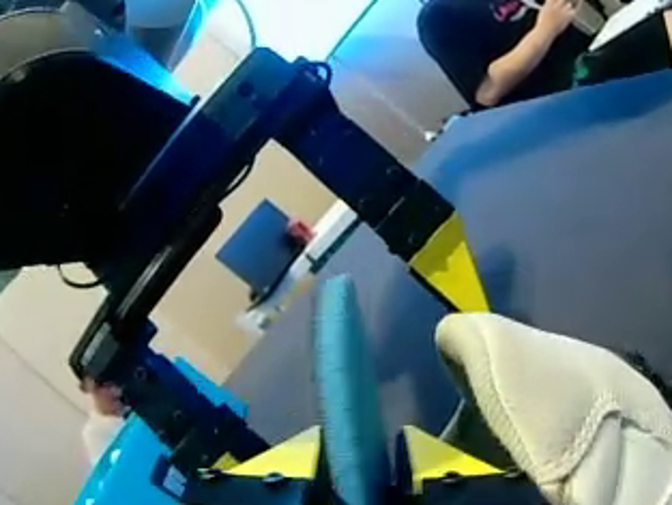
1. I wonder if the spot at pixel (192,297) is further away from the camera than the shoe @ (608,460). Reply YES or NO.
YES
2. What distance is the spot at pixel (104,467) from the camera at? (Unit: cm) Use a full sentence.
The camera sees the spot at pixel (104,467) at a depth of 68.0 cm.
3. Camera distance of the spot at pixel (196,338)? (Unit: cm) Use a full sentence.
Looking through the camera, the spot at pixel (196,338) is about 262.0 cm away.
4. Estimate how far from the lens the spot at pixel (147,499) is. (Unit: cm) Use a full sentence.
From the viewpoint of this photo, the spot at pixel (147,499) is 37.8 cm away.
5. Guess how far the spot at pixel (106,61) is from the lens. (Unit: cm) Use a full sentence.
The estimated depth of the spot at pixel (106,61) from the camera is 8.9 cm.
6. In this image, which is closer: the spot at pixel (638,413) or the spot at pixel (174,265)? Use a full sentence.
Looking at the spot at pixel (638,413) and the spot at pixel (174,265), what sits nearer the lens is the spot at pixel (638,413).
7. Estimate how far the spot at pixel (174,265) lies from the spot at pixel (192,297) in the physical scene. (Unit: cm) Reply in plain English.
Straight-line distance, the spot at pixel (192,297) to the spot at pixel (174,265): 255.3 cm.
